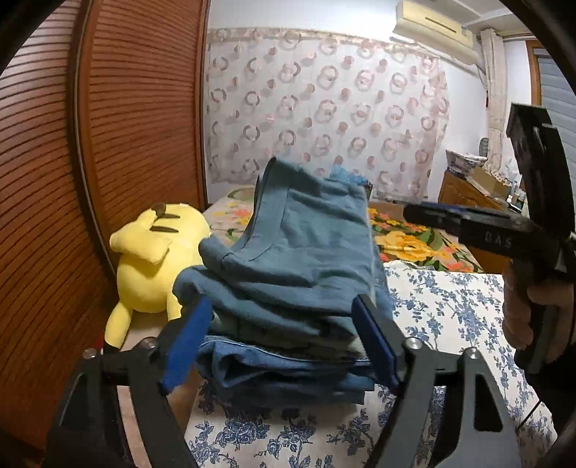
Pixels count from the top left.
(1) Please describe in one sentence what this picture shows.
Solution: The picture shows a room in which a stack of folded fabric lies on a floral-patterned sheet beside a plush toy, with slatted doors to the left, a patterned curtain behind, and a hand holding a black device on the right.
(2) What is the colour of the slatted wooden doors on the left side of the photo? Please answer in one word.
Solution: Brown
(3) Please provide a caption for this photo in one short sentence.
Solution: A pile of folded clothes rests on a flowered sheet in front of a gripper.
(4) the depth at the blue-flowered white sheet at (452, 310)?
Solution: 29.4 cm
